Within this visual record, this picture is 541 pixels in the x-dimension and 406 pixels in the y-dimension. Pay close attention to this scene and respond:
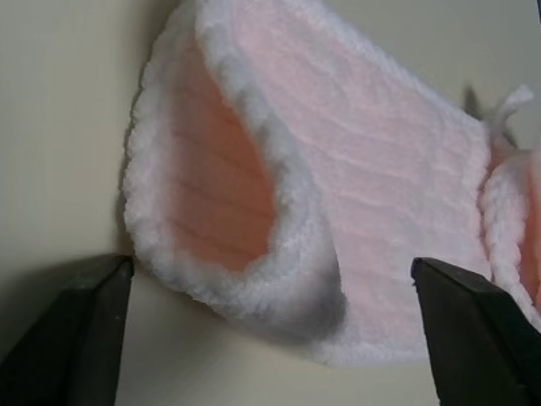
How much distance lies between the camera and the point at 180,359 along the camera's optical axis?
0.133 meters

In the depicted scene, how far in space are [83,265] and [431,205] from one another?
0.149m

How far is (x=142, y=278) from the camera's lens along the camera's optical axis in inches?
5.03

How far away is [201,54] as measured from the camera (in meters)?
0.133

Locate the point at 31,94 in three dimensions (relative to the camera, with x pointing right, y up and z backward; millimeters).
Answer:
(-52, 24, -111)

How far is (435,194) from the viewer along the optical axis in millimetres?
222

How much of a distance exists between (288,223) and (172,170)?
0.034 meters

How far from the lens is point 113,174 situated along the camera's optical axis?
0.125 meters

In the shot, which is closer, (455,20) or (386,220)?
(386,220)

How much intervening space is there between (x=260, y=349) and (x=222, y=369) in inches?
0.63

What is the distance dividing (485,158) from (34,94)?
0.691 feet

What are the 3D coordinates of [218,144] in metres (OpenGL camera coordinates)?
(-0.013, 0.015, -0.136)

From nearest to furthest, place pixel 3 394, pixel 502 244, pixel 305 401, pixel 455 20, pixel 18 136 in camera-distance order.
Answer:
1. pixel 3 394
2. pixel 18 136
3. pixel 305 401
4. pixel 502 244
5. pixel 455 20

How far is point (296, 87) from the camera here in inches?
6.46

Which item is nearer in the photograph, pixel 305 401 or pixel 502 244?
pixel 305 401

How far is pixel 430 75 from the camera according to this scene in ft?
0.939

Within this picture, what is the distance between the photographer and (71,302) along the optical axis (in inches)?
3.58

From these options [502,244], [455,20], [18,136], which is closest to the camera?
[18,136]

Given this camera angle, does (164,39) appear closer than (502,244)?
Yes

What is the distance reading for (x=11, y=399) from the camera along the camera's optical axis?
7.0 cm

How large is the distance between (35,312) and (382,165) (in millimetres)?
132

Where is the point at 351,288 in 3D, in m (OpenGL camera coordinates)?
(0.026, -0.028, -0.177)

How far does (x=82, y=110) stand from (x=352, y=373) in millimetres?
132
